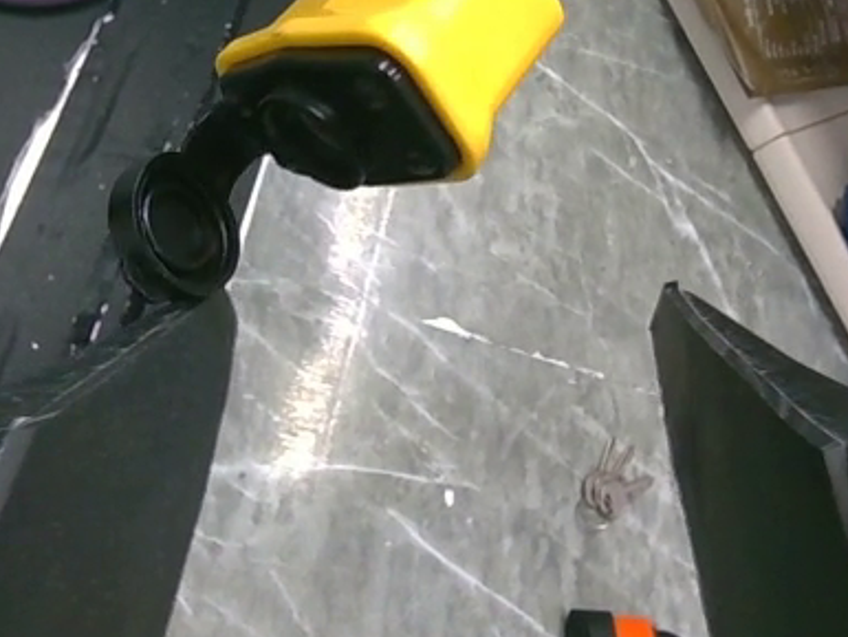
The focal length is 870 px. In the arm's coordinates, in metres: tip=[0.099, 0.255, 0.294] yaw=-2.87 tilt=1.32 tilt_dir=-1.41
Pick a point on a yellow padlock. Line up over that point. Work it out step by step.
Yellow padlock: at (437, 16)
Where the gripper would land: (207, 483)
Offset right in the picture ≈ -0.018 m (measured parallel to the ground, though from here the point appears right of the landing spot)
Offset up in the picture ≈ 0.028 m
Picture right, in the arm's axes = (cos(yaw), sin(yaw)) = (cos(-2.87), sin(-2.87)) = (-0.963, -0.268)
Picture up, in the arm's axes = (-sin(yaw), cos(yaw)) = (0.268, -0.963)
Move = offset right × picture right + offset up × picture up = -0.018 × (-0.963, -0.268) + 0.028 × (0.268, -0.963) = (0.025, -0.022) m
Target = tip + move = (0.099, 0.255) + (0.025, -0.022) = (0.124, 0.233) m
Length of the move = √(0.025² + (-0.022)²) = 0.033 m
Lined up before moving (within 0.02 m)? 0.033 ≥ 0.02, so no
